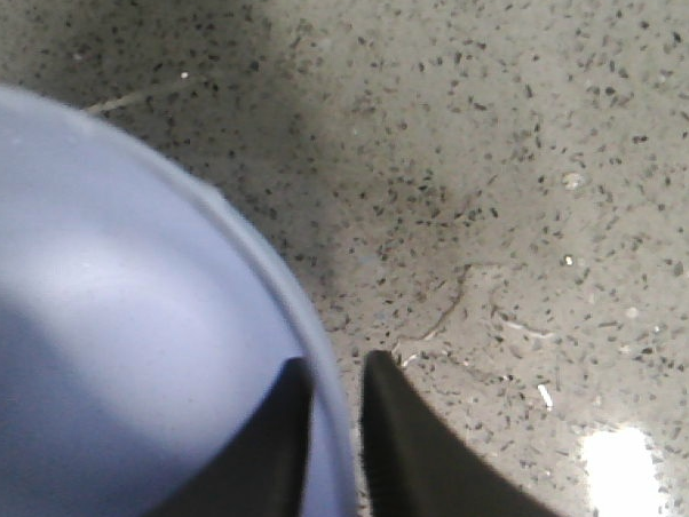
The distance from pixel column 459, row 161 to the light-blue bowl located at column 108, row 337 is 4.5 in.
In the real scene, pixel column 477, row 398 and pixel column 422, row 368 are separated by 0.7 in, point to point.
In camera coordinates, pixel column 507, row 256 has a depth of 6.1 in.
